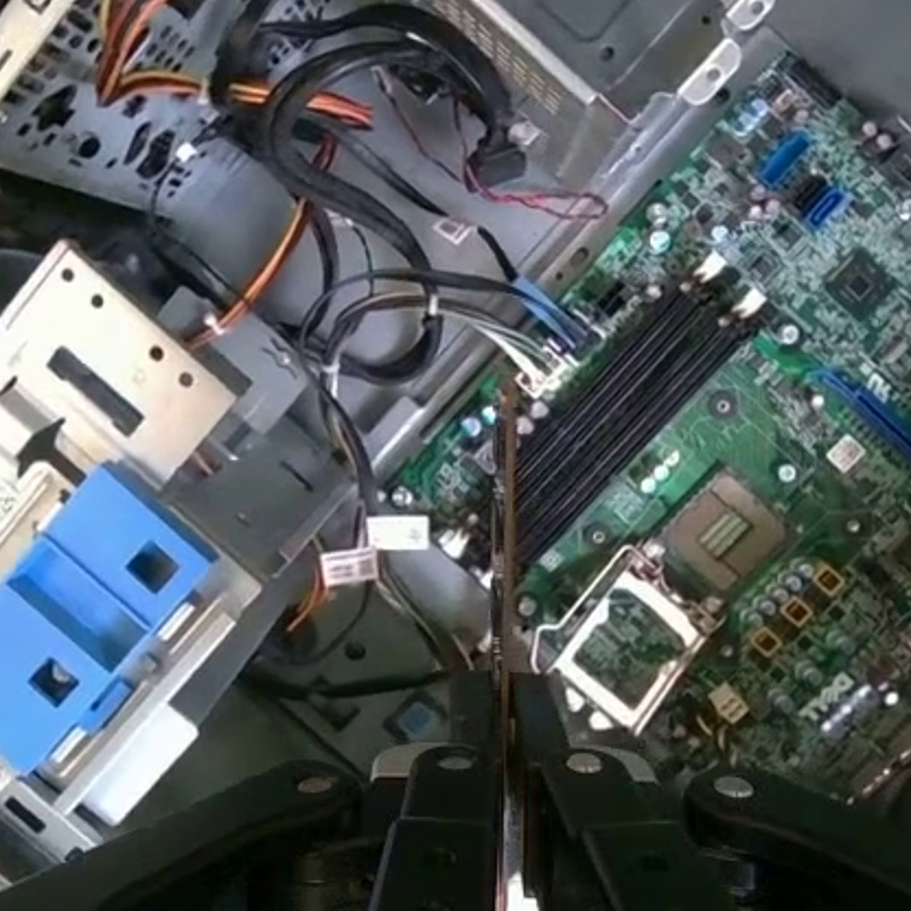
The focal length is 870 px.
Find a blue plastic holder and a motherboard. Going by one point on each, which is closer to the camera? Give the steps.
Blue plastic holder: pixel (38, 666), depth ≈ 22.5 cm
Motherboard: pixel (822, 436), depth ≈ 35.5 cm
Comparison: 22.5 < 35.5
Closer: blue plastic holder
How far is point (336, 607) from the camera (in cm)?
38.8
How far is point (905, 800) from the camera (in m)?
0.311
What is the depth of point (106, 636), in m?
0.229
